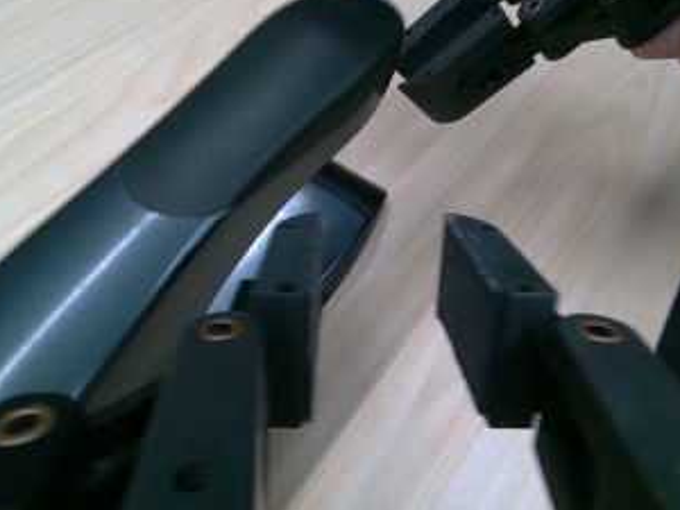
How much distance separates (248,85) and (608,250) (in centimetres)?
18.2

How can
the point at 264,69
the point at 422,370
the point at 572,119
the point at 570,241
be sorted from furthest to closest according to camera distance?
the point at 572,119
the point at 570,241
the point at 422,370
the point at 264,69

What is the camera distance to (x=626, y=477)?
0.168 feet

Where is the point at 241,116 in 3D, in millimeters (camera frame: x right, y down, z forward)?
(-21, -30, 107)

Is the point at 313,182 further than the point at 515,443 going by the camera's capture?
Yes

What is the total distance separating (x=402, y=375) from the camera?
17.9 centimetres

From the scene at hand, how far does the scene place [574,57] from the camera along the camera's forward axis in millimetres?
293

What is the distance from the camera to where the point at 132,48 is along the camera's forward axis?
25.4 cm

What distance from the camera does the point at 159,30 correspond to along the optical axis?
0.26 m

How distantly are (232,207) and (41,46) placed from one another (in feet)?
0.71

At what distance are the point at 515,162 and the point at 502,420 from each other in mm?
183

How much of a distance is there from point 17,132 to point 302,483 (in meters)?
0.19

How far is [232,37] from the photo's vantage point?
268mm

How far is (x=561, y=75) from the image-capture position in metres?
0.28

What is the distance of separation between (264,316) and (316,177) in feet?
0.42

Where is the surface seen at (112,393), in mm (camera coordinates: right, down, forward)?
(-38, 23, 82)

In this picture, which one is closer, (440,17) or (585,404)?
(585,404)

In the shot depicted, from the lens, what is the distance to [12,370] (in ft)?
0.28

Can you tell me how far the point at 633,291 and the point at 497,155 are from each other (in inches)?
3.46

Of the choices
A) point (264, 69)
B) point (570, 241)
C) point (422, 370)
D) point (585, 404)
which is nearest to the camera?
point (585, 404)

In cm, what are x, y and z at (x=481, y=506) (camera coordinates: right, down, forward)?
(4.6, 8.2, 15.8)

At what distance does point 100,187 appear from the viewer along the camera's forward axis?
100 mm

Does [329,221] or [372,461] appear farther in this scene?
[329,221]
